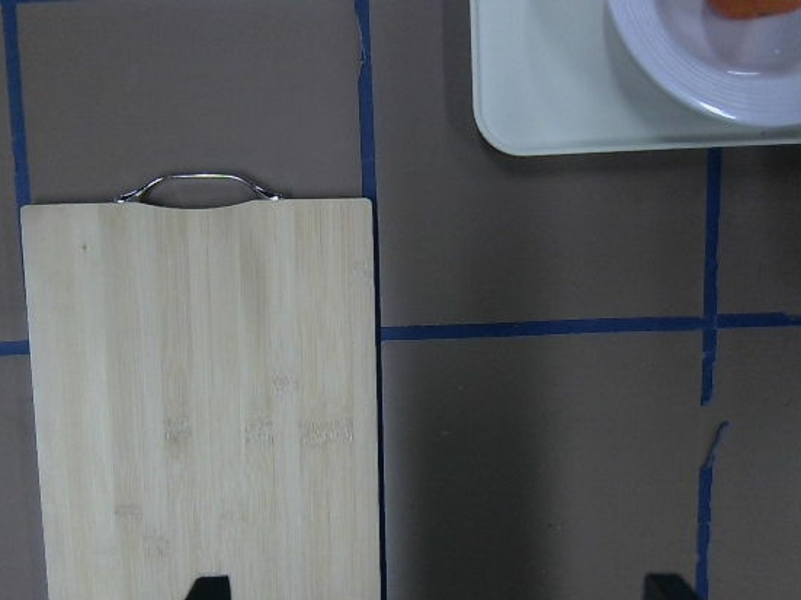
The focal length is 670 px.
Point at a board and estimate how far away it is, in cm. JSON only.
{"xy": [201, 422], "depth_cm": 47.2}
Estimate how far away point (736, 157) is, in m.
0.465
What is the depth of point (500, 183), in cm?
46.7
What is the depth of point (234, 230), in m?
0.456
